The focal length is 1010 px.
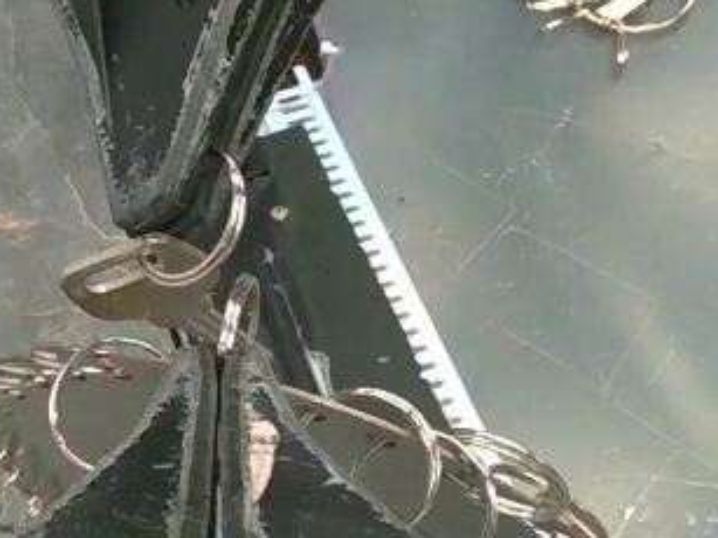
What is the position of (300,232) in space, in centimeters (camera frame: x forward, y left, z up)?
(57.7, 3.5, 2.1)

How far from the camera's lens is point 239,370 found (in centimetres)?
13.6

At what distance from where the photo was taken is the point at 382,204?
58.8 cm

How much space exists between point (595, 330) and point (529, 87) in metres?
0.175

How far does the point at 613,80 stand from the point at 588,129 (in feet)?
0.148

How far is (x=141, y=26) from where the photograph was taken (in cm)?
16.5

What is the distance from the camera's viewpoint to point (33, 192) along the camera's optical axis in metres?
0.598

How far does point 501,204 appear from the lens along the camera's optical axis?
587 mm

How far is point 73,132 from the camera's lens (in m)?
0.625

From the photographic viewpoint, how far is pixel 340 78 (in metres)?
0.646

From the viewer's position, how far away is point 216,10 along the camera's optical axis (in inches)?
6.10

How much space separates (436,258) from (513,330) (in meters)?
0.060

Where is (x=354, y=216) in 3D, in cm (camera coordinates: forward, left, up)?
(58.3, 0.5, 3.1)

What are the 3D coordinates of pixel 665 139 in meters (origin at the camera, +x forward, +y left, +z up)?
(0.615, -0.176, 0.076)

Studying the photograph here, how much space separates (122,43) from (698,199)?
479 millimetres

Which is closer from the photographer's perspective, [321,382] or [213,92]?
[213,92]

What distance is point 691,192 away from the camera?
59.2 centimetres

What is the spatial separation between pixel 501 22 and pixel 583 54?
58 mm

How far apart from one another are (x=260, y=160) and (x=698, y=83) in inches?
10.61
